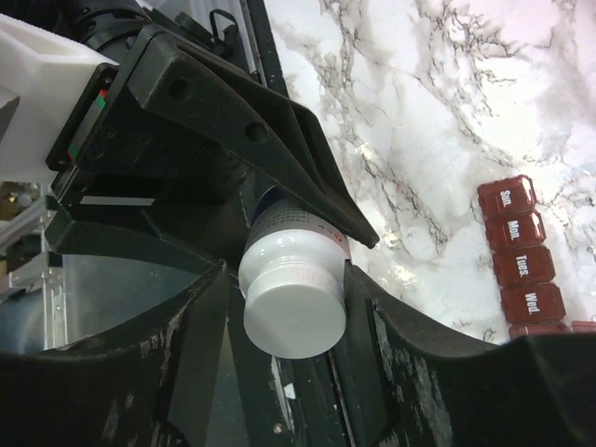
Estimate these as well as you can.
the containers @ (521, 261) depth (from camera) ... 28.0 centimetres
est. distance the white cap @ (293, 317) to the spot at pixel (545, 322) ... 23.0 centimetres
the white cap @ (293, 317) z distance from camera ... 13.5 centimetres
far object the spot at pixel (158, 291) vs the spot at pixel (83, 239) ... The spot at pixel (158, 291)
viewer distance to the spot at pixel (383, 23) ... 39.6 centimetres
